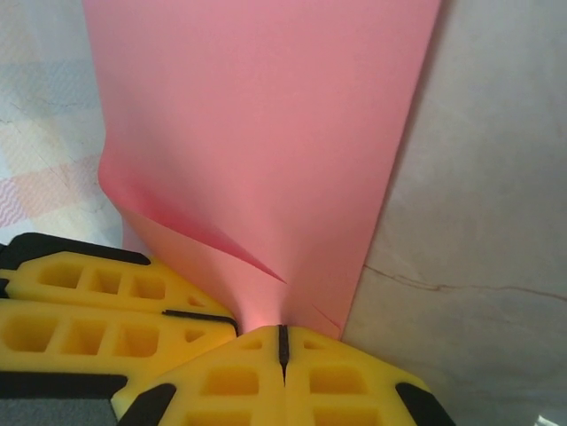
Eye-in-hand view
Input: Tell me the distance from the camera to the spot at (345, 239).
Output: 2.7 inches.
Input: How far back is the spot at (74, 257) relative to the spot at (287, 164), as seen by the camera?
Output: 1.4 inches.
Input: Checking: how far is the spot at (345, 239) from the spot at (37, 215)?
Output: 9.7 inches.
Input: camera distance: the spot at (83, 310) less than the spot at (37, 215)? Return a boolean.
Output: True
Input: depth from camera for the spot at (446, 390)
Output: 2.6 inches.
